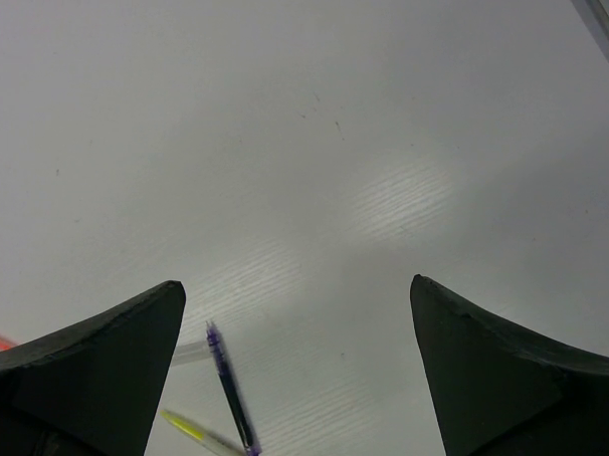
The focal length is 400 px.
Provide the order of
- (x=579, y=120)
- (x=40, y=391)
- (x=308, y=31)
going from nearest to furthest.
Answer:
(x=40, y=391)
(x=579, y=120)
(x=308, y=31)

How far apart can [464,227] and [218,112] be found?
22.7 centimetres

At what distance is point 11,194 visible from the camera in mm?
379

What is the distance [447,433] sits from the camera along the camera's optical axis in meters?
0.11

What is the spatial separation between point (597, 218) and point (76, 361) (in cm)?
34.5

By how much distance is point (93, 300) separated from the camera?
1.183ft

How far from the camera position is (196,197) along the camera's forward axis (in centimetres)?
34.8

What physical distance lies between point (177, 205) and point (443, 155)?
0.749 feet

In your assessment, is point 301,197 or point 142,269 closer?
point 301,197

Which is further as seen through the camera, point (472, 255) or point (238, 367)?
point (238, 367)

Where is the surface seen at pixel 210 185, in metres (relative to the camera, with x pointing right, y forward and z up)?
(-0.081, 0.346, 0.037)

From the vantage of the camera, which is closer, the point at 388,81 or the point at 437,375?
the point at 437,375

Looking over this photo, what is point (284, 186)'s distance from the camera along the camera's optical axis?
33.5 centimetres

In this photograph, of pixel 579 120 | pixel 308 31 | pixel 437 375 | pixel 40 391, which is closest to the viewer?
pixel 40 391

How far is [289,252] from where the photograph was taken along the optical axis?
0.33 m

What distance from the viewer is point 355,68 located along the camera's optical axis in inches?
12.96

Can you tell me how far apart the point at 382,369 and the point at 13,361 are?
0.925ft

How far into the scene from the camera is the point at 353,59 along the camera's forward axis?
1.082 feet

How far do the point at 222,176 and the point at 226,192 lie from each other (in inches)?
0.57

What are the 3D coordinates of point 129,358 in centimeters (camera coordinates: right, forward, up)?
(-4.6, 10.5, -3.5)

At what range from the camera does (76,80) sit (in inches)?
14.64

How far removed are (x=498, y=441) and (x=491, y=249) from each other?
25.1cm

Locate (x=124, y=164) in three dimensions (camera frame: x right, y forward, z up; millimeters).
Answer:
(-163, 361, 58)
